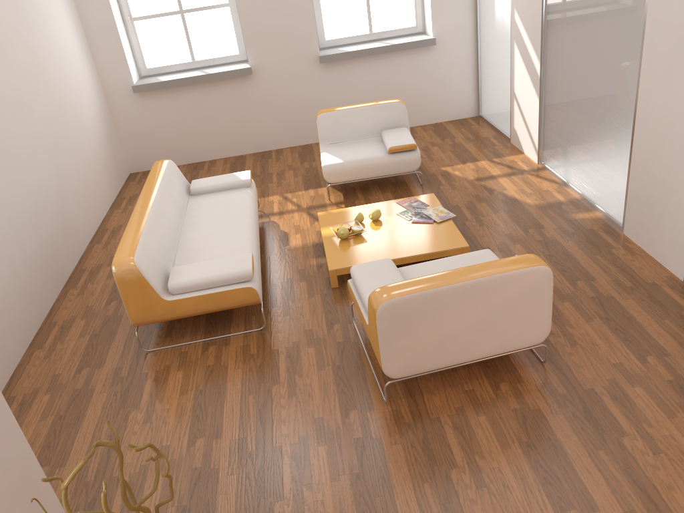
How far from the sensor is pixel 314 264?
14.8 feet

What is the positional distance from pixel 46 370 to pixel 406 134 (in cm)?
363

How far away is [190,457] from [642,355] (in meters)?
2.42

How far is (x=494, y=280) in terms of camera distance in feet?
9.33

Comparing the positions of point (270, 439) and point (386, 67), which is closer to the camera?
point (270, 439)

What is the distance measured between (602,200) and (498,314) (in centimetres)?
218

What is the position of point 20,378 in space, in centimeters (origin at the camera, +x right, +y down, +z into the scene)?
(-203, 77, 373)

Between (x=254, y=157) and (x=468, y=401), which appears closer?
(x=468, y=401)

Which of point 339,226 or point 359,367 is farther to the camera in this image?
point 339,226

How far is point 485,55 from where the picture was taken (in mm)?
6656

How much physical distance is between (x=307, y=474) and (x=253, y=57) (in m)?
5.13

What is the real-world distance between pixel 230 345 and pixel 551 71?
11.7 ft

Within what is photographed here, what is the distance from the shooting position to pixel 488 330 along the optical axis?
2974 millimetres

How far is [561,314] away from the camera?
3573mm

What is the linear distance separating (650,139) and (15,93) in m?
4.53

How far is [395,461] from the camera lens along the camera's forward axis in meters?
2.76

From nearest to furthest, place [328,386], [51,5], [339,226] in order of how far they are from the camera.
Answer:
1. [328,386]
2. [339,226]
3. [51,5]

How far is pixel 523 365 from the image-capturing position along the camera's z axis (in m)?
3.22

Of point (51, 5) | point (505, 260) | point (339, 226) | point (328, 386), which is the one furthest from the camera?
point (51, 5)

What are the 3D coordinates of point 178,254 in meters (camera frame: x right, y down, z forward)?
(-1.14, -0.01, 4.14)

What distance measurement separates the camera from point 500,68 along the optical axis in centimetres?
627

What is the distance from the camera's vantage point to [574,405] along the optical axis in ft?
9.57

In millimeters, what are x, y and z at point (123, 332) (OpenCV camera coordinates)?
(-1493, 517, 4042)
